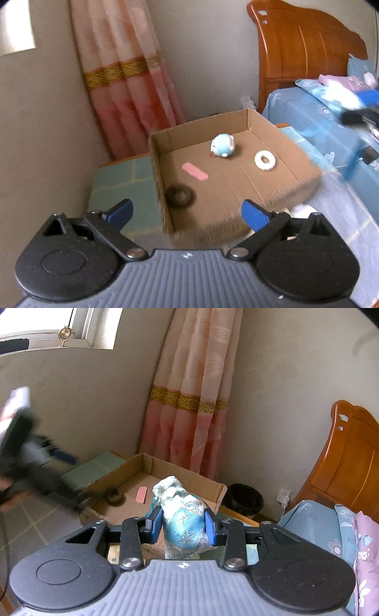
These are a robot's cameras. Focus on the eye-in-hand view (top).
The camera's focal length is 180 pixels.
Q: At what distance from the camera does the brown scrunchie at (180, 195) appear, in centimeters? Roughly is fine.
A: Estimated at 30 cm.
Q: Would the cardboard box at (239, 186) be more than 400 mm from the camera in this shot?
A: No
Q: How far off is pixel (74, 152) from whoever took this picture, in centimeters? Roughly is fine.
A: I'd say 38 cm.
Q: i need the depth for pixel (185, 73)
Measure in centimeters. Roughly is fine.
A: The camera is 97 cm from pixel (185, 73).
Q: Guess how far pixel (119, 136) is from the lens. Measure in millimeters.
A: It's about 653 mm away.
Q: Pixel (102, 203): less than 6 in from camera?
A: No
